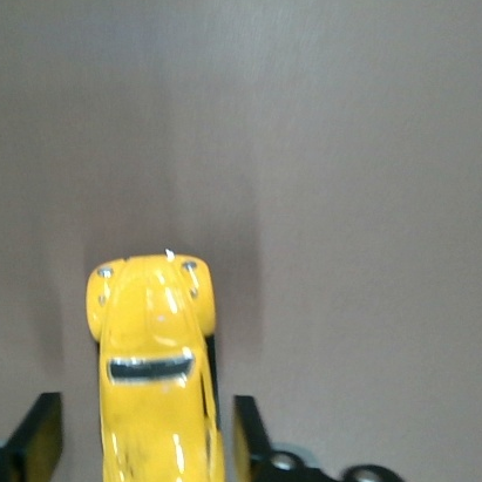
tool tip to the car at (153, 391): 27 mm
